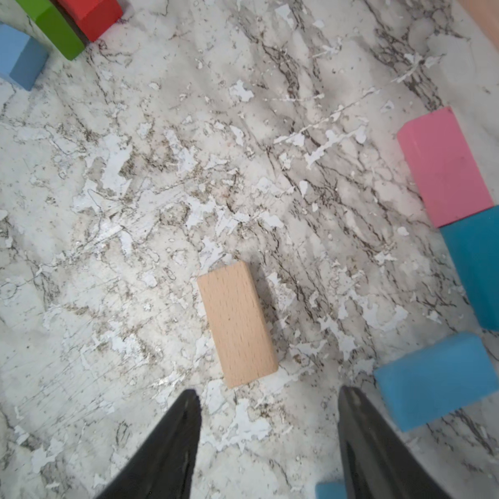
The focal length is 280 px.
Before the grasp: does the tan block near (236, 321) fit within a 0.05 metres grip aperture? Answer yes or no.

Yes.

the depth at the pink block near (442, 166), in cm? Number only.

16.1

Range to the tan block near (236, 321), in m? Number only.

0.153

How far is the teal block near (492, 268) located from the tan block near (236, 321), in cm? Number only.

14.4

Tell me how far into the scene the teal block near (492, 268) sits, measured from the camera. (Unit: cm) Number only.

15.4

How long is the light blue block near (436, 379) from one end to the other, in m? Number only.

0.059

